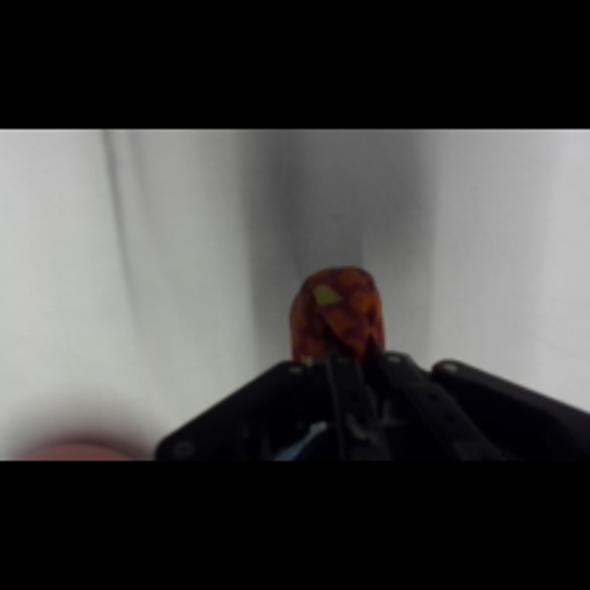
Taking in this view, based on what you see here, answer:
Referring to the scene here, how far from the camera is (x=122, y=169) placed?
224mm

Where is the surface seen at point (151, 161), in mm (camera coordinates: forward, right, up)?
(224, -102, 97)

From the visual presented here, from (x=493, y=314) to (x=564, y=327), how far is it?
0.196ft

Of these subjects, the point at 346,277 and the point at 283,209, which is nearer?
the point at 346,277

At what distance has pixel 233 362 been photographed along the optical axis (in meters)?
0.255

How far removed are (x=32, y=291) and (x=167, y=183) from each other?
0.133m

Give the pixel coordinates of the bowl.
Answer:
[72, 449]

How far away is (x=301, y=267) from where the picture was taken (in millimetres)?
240

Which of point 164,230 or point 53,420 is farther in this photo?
point 53,420

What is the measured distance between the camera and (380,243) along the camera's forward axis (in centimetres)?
23.8

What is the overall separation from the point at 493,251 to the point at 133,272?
0.272 m

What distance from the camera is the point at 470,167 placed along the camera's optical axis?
0.748 feet

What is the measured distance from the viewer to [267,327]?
250mm

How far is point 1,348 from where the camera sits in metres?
0.250

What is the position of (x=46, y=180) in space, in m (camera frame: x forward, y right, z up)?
(0.225, -0.177, 0.084)

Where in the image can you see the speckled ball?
[338, 312]

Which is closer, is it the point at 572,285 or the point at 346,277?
the point at 346,277

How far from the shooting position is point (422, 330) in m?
0.252

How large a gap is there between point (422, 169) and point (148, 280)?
0.217 meters
